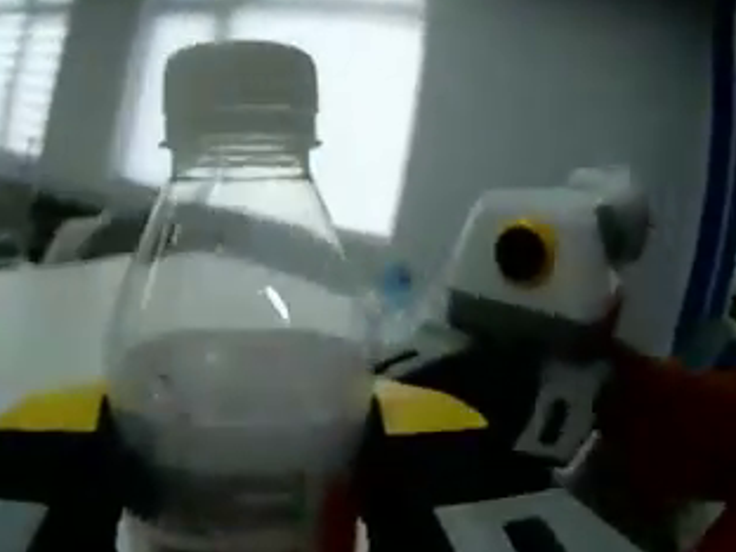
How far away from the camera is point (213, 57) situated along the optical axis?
3.47 inches

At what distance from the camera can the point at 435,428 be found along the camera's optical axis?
9.7cm

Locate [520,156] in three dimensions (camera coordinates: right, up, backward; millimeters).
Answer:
(755, 532, -2310)

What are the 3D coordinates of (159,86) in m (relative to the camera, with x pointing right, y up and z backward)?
(-1.200, 1.101, -2.587)

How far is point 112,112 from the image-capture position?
265.4cm

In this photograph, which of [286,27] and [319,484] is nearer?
[319,484]

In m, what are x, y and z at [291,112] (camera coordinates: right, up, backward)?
(-0.014, 0.032, -0.093)

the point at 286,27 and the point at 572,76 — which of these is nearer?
the point at 572,76

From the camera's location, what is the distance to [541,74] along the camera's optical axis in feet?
7.319

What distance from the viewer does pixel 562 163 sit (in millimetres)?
2274

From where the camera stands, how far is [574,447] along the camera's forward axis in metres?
0.162

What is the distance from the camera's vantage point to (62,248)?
52.17 inches

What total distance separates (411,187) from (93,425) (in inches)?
94.27

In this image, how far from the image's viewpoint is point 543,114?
225.7 cm

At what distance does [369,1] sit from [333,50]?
331 mm

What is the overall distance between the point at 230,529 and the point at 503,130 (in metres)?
2.430

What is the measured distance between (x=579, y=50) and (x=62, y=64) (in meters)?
3.182

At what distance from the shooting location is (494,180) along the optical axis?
92.53 inches

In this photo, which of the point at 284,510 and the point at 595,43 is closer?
the point at 284,510

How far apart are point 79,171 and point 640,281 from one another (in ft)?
10.839

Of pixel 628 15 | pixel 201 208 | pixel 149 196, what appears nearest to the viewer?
pixel 201 208

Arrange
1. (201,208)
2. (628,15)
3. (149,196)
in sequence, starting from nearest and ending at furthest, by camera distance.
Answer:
(201,208) < (628,15) < (149,196)

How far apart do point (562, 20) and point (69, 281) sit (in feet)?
7.976
